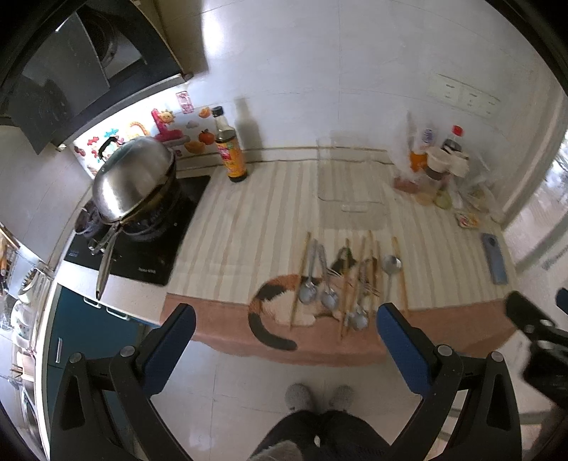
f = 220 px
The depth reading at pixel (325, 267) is 18.4 inches.
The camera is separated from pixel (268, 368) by 40.1 inches.
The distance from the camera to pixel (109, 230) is 16.1 inches.
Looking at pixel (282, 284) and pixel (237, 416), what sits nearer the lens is pixel (282, 284).
